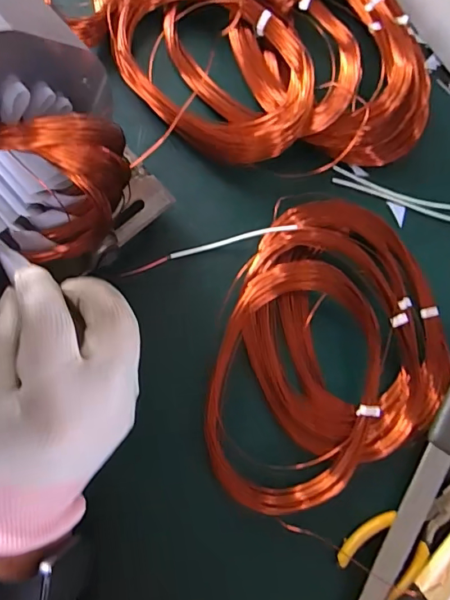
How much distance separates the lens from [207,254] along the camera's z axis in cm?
33.5

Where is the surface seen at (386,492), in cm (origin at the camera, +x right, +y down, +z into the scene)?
(10.8, 13.3, 31.6)

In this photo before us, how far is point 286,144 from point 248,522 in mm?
271

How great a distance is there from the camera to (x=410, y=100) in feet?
1.219

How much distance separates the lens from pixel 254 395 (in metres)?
0.311

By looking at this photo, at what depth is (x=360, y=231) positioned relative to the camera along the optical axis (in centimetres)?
35.5

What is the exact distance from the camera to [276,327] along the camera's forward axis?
1.063 ft

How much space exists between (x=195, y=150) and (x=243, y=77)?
0.093 m

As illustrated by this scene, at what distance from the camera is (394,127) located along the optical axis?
1.210 ft

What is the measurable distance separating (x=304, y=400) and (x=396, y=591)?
0.132 metres

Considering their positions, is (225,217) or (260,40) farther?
(260,40)

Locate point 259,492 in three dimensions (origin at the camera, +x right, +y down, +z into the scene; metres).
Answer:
(0.021, 0.128, 0.292)

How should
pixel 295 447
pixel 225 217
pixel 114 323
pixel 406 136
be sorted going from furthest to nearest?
pixel 406 136, pixel 225 217, pixel 295 447, pixel 114 323

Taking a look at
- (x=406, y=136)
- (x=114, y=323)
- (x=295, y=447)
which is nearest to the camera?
(x=114, y=323)

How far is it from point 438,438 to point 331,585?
0.121 m

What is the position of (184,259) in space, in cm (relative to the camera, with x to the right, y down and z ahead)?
(-3.2, -2.8, 33.3)

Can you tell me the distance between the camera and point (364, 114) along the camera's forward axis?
0.352 metres

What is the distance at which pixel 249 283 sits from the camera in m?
0.321

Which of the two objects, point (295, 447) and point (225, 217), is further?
point (225, 217)

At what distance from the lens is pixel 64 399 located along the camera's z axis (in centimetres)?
18.2

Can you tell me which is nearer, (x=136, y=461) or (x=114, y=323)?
(x=114, y=323)

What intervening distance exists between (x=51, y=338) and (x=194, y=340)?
0.163 meters

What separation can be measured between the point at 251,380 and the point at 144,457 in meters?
0.103
